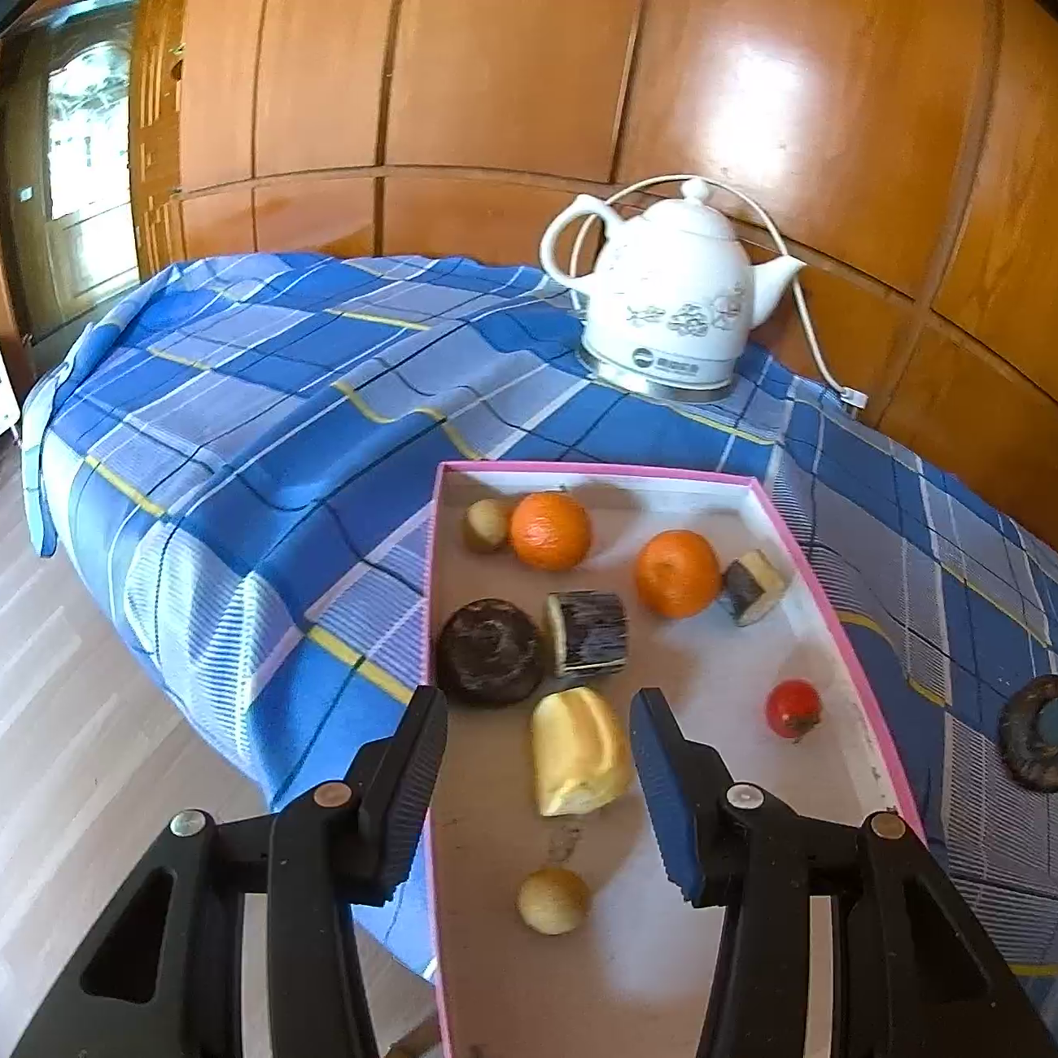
To slide the dark round fruit at pixel x=487, y=648 until it touches the red tomato at pixel x=794, y=703, which way, left or right, must the dark round fruit at pixel x=487, y=648 be pushed as seen in the image? Right.
If the two were slid sideways, each keeping its distance from the camera, until they overlapped in the picture, which of the white kettle or the dark round fruit at pixel x=487, y=648 would be partly hidden? The white kettle.
A speaker who always confuses left and right asks for 'the right one' of the dark round fruit at pixel x=487, y=648 and the white kettle in this picture. Which do they actually want, the white kettle or the dark round fruit at pixel x=487, y=648? The dark round fruit.
Towing the white kettle and the red tomato at pixel x=794, y=703 away from the lens together, is the white kettle the trailing one? No.
